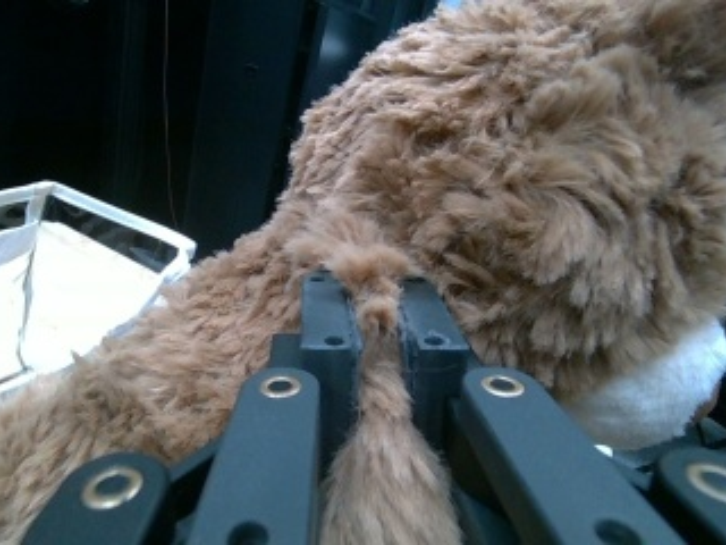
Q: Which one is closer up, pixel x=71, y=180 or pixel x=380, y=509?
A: Pixel x=380, y=509
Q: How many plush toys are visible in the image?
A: One plush toy
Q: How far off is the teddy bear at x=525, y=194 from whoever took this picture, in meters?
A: 0.092 m
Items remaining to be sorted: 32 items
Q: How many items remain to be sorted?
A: There are 32 items remaining to be sorted.
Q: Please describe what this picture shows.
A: The picture shows a dark gripper pinching the brown fur of a large plush toy, with a white-rimmed container at the left against a dark background.
